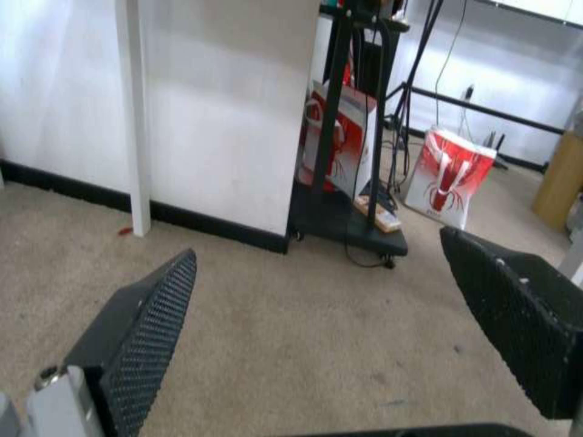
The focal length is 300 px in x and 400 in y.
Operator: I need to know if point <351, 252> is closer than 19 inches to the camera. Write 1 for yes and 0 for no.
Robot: 0
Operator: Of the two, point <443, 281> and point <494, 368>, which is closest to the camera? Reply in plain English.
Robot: Pretty sure it's point <494, 368>.
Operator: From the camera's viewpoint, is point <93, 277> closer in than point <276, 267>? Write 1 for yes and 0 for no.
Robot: 1
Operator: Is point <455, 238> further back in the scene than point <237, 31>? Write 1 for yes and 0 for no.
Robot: 0
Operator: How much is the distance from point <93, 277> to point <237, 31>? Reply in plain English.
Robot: Around 22.9 inches, point to point.
